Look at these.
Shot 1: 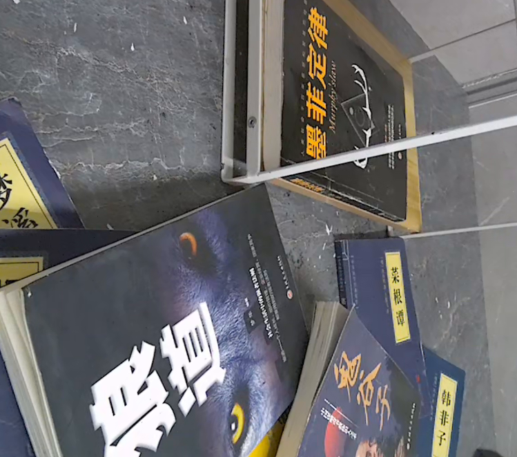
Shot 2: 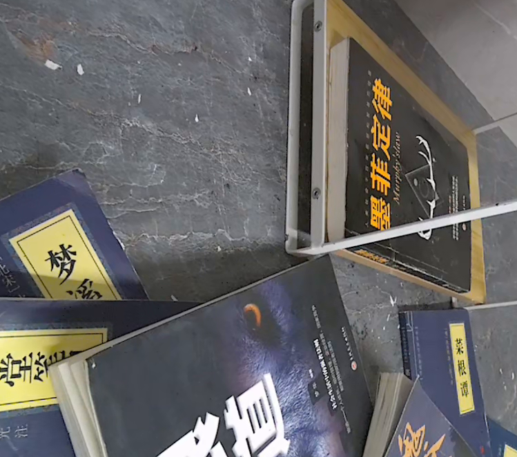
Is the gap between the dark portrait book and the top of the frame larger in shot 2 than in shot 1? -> yes
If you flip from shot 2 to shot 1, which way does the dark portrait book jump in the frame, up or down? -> up
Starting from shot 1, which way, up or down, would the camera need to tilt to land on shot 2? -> up
